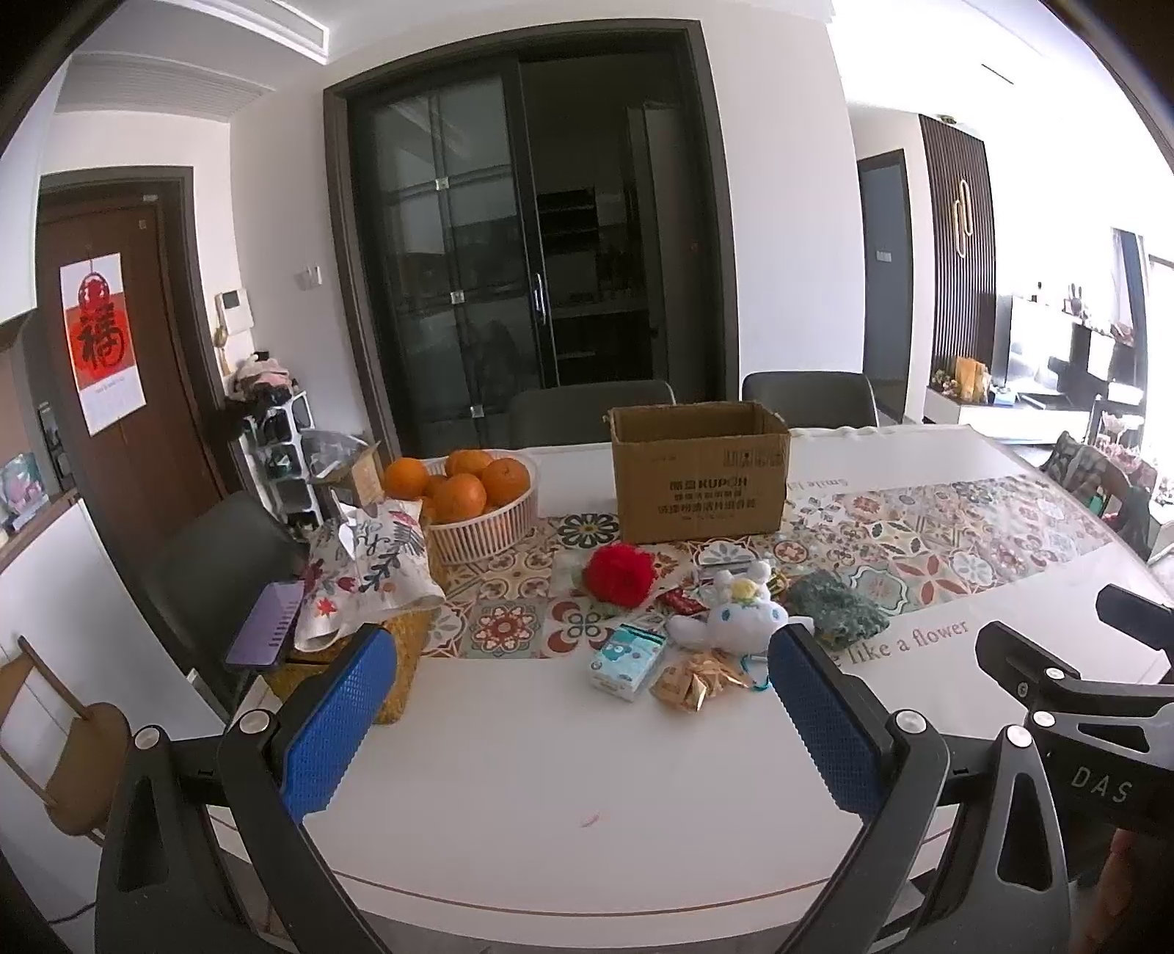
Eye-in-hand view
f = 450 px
(1) Which of the box at (698, 472) or the pompom would be the wrong answer to 'which is smaller in real life?'
[A] the pompom [B] the box
Solution: [B]
(2) Scanned at equal distance, which of the pompom or the box at (698, 472) would fill fewer pixels of a time-of-flight sensor's image?
[A] the pompom [B] the box
Solution: [A]
